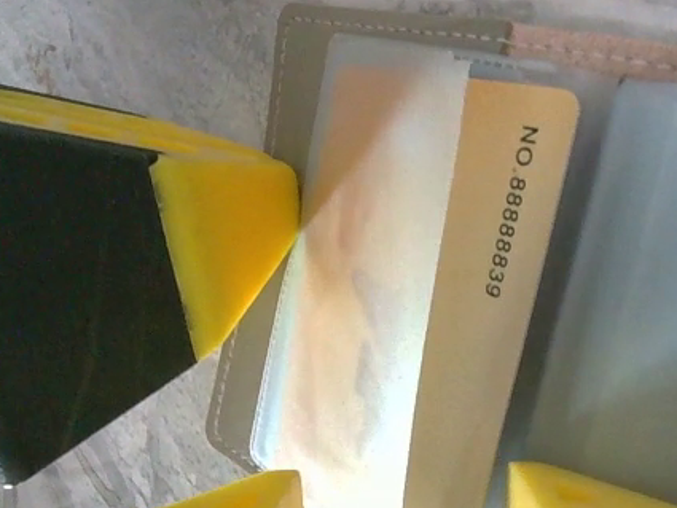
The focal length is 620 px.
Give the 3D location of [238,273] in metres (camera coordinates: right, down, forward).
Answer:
(-0.018, 0.003, 0.113)

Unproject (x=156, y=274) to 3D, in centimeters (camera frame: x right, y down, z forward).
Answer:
(-2.9, 0.3, 10.2)

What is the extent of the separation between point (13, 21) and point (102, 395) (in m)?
0.207

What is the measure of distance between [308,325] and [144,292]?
0.038 m

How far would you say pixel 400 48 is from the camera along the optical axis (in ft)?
0.360

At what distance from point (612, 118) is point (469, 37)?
30 mm

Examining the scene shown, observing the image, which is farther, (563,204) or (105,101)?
(105,101)

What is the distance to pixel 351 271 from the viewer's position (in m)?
0.118

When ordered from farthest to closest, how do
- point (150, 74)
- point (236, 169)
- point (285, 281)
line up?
point (150, 74) → point (285, 281) → point (236, 169)

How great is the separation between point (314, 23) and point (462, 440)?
8.8 centimetres

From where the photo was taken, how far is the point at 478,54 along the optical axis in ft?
0.335

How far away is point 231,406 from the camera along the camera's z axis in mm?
163

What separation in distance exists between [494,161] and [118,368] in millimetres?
68

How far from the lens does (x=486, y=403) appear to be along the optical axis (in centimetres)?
10.0

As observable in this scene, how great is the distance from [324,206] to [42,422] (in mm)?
60

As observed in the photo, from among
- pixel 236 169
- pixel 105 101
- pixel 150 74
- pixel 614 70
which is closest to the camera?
pixel 614 70

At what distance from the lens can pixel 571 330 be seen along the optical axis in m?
0.093

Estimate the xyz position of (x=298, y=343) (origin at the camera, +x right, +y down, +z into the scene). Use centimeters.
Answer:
(-0.8, 1.9, 13.3)

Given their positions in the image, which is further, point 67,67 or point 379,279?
point 67,67

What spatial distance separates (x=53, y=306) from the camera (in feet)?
0.316

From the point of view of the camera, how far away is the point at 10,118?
0.098 m

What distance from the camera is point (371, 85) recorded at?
0.370 feet

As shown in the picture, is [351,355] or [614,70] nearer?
[614,70]
